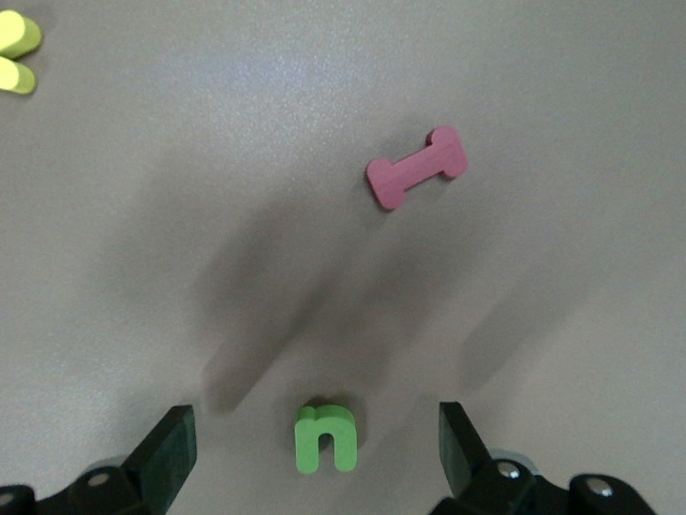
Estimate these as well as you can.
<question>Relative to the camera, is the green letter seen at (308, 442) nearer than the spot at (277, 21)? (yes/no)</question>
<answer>no</answer>
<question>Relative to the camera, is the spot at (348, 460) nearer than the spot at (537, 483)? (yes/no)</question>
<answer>no</answer>
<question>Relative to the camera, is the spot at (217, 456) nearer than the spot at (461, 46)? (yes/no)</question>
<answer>no</answer>
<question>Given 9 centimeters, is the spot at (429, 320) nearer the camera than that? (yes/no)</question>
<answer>no</answer>
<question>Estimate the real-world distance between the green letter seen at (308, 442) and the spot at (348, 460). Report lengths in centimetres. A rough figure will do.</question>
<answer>2 centimeters</answer>
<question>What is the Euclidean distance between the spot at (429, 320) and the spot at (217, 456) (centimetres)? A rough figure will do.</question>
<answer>10 centimeters</answer>
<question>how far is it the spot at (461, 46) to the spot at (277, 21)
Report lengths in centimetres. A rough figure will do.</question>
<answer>6 centimeters</answer>
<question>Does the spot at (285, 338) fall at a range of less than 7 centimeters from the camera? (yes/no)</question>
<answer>no</answer>
